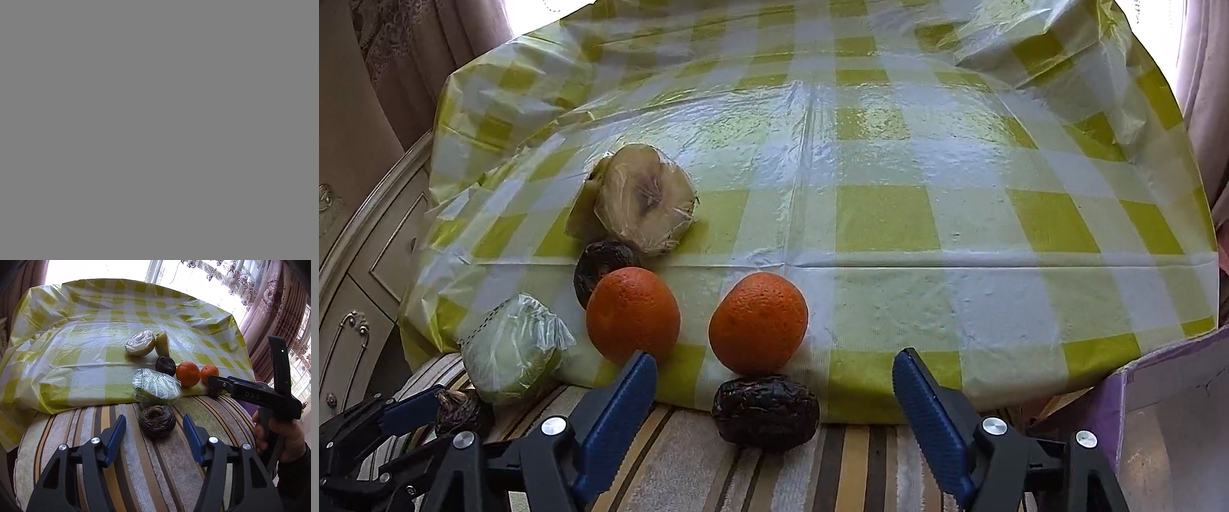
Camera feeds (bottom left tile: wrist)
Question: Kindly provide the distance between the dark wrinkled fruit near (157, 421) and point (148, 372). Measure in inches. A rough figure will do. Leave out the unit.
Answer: 3

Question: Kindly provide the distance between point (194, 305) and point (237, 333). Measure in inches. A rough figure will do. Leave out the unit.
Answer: 12

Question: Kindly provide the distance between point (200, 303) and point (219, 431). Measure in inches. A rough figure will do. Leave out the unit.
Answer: 29

